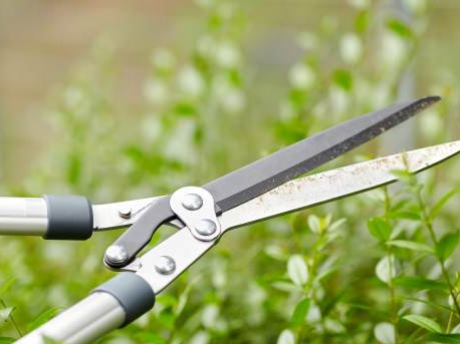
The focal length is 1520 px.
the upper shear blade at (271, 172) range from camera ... 135 cm.
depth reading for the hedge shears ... 135 cm.
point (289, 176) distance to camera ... 135 cm.
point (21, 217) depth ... 131 cm.
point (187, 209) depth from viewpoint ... 135 cm.
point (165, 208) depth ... 136 cm.
